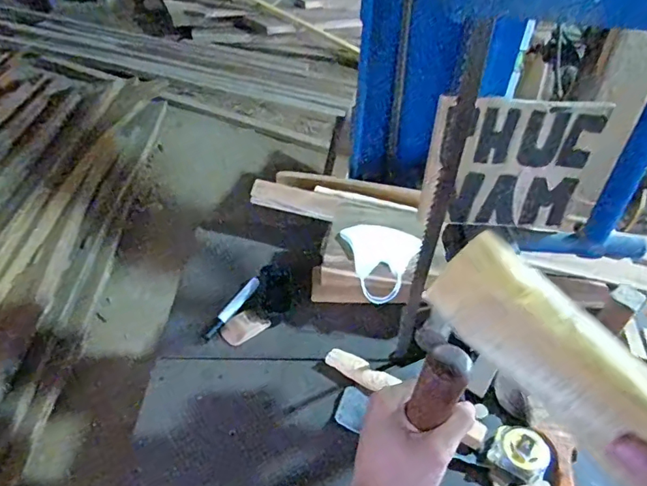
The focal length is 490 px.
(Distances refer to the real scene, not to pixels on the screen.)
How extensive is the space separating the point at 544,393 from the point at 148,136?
220.1cm

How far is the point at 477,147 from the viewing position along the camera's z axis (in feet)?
1.702

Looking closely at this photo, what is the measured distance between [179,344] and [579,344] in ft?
1.936

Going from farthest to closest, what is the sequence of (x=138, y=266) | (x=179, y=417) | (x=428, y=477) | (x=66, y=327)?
(x=138, y=266) > (x=66, y=327) > (x=179, y=417) > (x=428, y=477)

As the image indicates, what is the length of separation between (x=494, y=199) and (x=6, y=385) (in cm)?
130.9

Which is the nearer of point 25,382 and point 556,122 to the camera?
point 556,122

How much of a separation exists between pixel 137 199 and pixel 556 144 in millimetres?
1879

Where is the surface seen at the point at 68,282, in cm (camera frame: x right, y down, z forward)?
(-78.7, 12.9, 158.5)

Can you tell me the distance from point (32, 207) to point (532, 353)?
5.393 feet

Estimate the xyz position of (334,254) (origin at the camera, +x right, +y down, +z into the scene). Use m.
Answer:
(0.019, 0.019, 0.765)

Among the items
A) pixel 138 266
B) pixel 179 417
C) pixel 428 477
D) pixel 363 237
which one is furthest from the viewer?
pixel 138 266

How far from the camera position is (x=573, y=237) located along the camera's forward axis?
57.6 centimetres

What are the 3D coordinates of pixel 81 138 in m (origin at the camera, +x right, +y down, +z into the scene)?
(-0.894, -0.379, 1.948)

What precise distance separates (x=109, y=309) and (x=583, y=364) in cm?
166.5

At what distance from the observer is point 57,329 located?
1490mm

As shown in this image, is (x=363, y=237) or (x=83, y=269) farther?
(x=83, y=269)

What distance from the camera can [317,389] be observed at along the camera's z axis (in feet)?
2.215

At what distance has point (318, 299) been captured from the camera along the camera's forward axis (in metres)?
0.791

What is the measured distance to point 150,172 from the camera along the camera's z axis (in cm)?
221.2

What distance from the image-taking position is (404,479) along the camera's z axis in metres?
0.338

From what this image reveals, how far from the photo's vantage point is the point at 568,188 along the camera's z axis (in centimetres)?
54.5

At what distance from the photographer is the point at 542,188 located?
54.7cm
